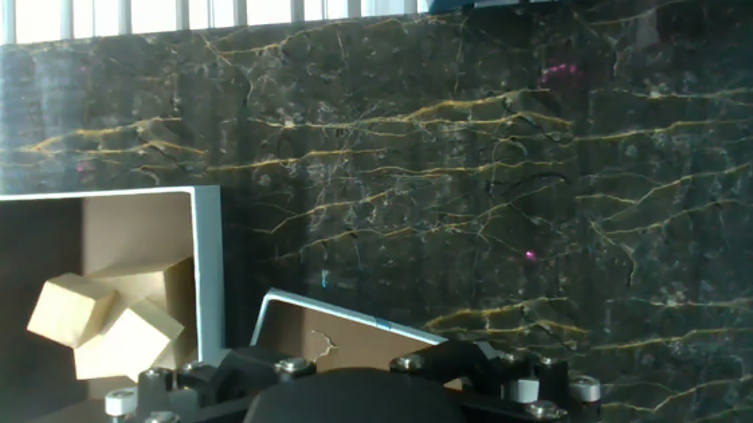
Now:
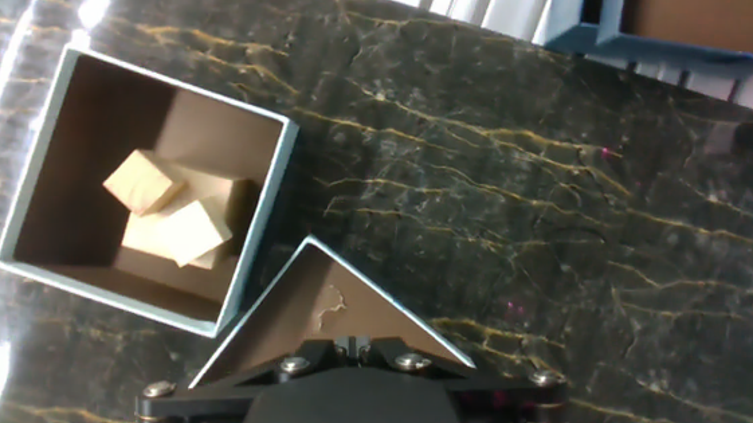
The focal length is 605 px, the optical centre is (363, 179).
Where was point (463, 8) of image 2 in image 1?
[338, 4]
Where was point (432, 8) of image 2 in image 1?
[306, 17]
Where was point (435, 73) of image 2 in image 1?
[334, 79]
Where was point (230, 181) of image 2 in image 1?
[161, 273]
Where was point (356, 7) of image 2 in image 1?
[230, 45]
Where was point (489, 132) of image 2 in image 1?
[410, 116]
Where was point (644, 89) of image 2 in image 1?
[545, 14]
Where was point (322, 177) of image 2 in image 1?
[263, 227]
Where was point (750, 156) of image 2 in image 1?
[676, 39]
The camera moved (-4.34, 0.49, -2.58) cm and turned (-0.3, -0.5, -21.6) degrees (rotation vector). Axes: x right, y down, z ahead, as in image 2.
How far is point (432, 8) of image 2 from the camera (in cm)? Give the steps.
Match in image 1: (306, 17)
Lens distortion: small
Without the rotation = (306, 17) rotated by (0.3, 0.5, 21.6) degrees = (375, 5)
Parallax in x = 375 − 432 = -57 px
Pixels from centre = 375 − 363 = 12 px
Depth = (focal length × move right − pixels from centre × move ahead) / parallax = (605 × (-4.34) − 12 × (-2.58)) / (-57) = (-2625.7 − (-30.96)) / (-57) = -2594.74 / (-57) = 45.5 cm
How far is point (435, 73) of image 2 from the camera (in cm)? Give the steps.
Match in image 1: (334, 79)
Lens distortion: small
Without the rotation = (334, 79) rotated by (0.3, 0.5, 21.6) degrees = (379, 73)
Parallax in x = 379 − 435 = -56 px
Pixels from centre = 379 − 363 = 16 px
Depth = (focal length × move right − pixels from centre × move ahead) / parallax = (605 × (-4.34) − 16 × (-2.58)) / (-56) = (-2625.7 − (-41.28)) / (-56) = -2584.42 / (-56) = 46.2 cm
